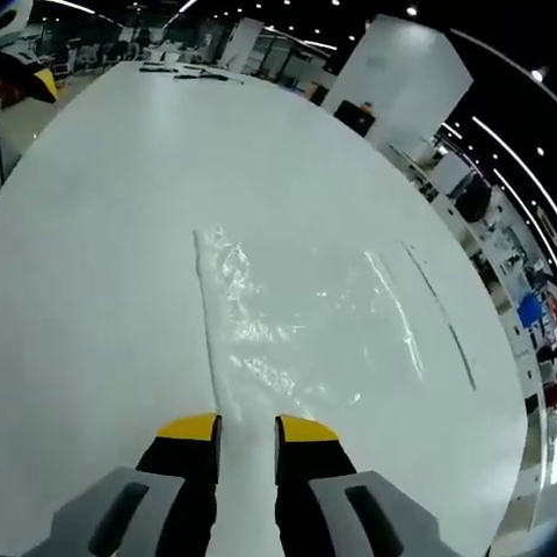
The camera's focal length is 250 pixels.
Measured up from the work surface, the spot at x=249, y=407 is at 0.0 centimetres.
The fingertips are 1.9 centimetres off the work surface.
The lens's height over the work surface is 14.4 centimetres.
